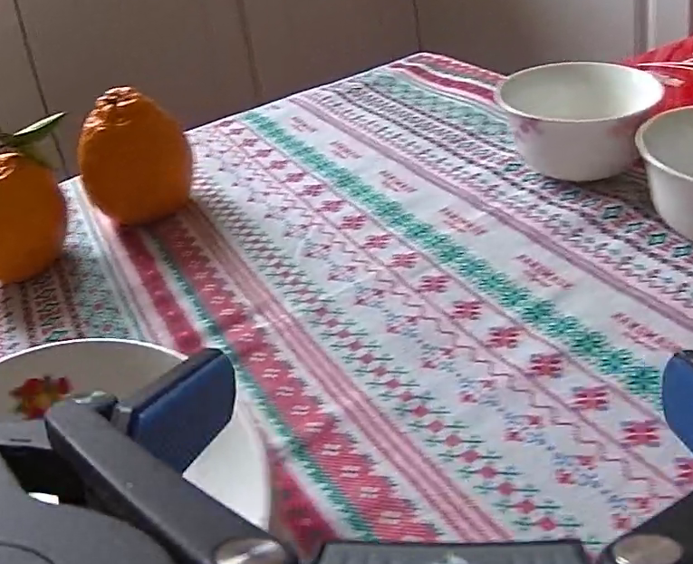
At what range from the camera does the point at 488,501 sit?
0.241 metres

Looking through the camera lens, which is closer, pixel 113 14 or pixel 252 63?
pixel 113 14

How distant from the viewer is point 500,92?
1.383ft

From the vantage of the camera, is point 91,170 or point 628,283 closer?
point 628,283

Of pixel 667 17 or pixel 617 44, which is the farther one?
pixel 617 44

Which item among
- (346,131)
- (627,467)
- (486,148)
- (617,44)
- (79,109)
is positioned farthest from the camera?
(79,109)

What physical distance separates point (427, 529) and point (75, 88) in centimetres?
98.4

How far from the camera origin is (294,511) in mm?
255

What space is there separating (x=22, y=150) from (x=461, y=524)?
35.5 centimetres

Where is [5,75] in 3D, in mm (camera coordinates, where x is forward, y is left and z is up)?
(928, 546, 299)

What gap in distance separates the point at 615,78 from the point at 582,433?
0.282 meters

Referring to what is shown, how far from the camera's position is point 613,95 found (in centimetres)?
43.1

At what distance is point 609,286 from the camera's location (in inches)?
12.84

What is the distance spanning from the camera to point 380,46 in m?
1.291

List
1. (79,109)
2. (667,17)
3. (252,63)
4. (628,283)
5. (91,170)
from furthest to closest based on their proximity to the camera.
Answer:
1. (252,63)
2. (79,109)
3. (667,17)
4. (91,170)
5. (628,283)

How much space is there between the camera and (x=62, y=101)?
1002mm

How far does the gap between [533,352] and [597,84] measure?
0.778 feet

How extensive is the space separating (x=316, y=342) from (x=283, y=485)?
88mm

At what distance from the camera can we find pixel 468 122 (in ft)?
1.669

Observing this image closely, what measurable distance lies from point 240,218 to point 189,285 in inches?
2.93

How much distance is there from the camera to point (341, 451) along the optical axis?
27.7cm

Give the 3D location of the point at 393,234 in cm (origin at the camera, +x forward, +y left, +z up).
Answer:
(40.1, -2.8, 2.8)

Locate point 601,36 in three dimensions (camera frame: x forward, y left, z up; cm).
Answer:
(93.9, -39.0, 37.6)
